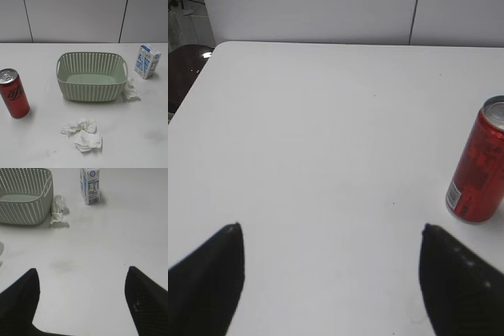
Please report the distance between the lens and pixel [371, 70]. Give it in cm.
60.6 cm
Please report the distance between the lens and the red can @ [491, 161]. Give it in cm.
33.6 cm
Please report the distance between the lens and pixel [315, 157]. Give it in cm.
47.0 cm
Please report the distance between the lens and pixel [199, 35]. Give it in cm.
167.9 cm
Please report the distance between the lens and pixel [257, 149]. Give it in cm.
47.6 cm
